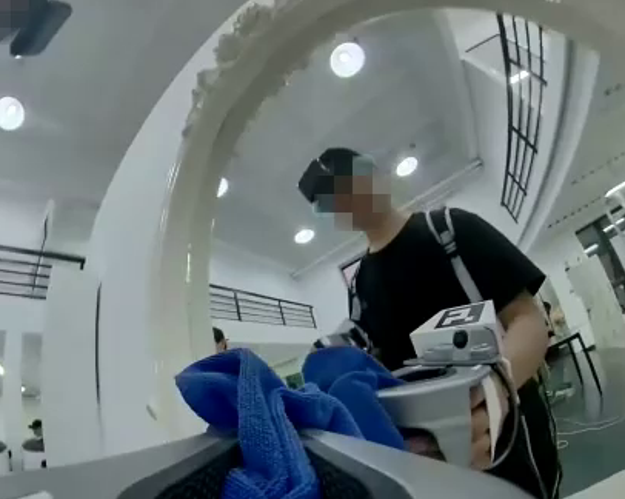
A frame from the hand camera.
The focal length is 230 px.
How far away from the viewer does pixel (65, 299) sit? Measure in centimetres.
67.1
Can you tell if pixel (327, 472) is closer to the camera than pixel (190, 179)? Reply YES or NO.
YES
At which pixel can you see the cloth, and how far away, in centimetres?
(265, 490), 5.0 cm
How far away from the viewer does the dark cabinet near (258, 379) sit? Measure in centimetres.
can't see any dark cabinet
